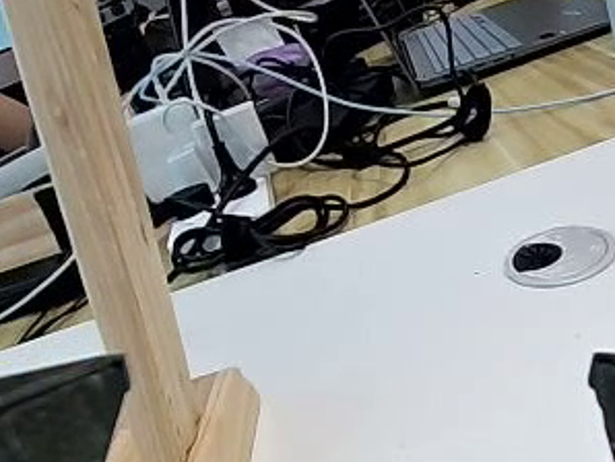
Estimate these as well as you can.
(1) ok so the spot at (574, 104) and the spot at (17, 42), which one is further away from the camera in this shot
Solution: spot at (574, 104)
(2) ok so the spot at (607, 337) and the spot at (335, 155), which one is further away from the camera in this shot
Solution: spot at (335, 155)
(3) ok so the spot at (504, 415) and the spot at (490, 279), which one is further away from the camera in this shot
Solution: spot at (490, 279)
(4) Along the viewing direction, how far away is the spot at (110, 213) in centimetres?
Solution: 21.6
